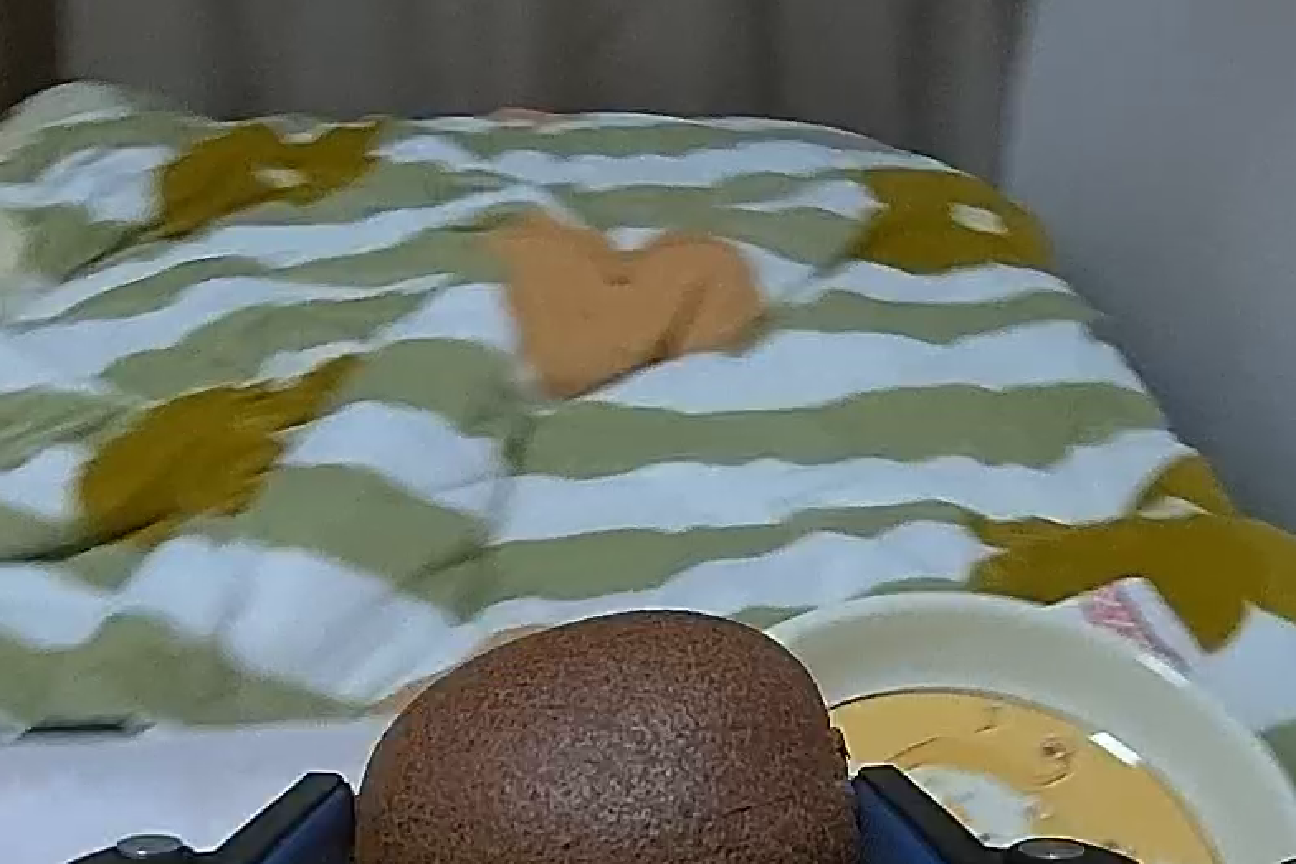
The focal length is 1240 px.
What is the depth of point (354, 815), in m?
0.139
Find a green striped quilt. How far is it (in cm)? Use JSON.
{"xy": [106, 413], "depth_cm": 79.8}
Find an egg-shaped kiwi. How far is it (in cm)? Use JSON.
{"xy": [610, 815], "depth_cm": 12.6}
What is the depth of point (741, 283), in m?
0.943
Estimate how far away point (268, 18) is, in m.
1.294
